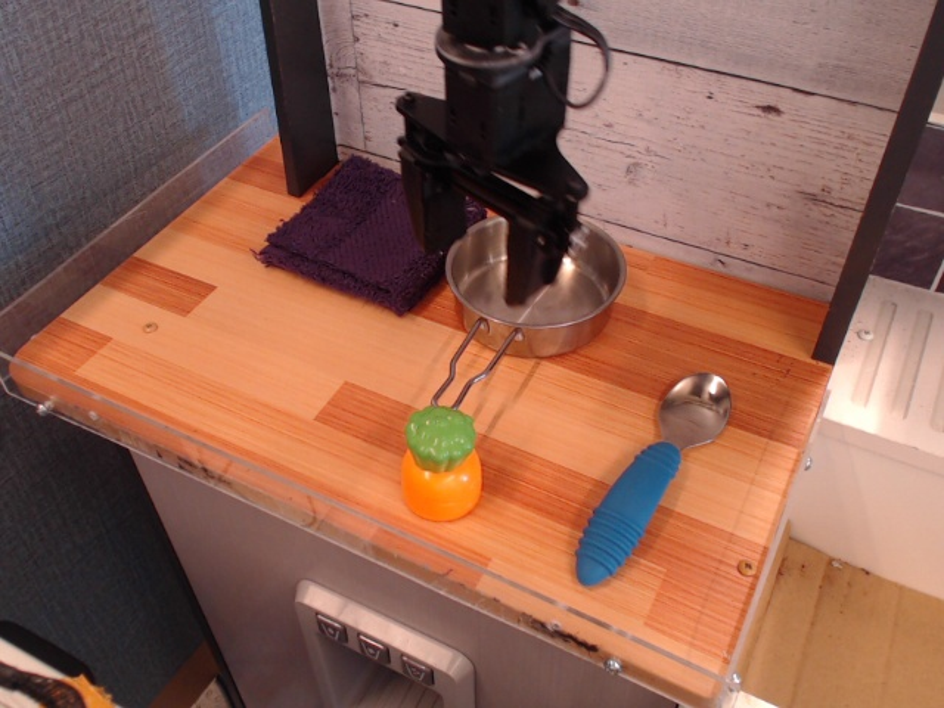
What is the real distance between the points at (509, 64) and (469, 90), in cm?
2.4
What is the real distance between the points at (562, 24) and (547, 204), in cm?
7.1
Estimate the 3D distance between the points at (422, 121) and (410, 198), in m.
0.039
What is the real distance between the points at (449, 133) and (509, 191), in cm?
3.5
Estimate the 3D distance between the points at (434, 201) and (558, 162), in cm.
7.4
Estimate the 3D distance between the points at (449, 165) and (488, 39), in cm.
7.4
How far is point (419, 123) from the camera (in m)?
0.385
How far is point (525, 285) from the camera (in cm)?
38.3
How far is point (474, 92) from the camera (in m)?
0.344
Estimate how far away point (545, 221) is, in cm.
35.9
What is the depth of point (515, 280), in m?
0.385
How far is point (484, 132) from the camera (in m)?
0.352
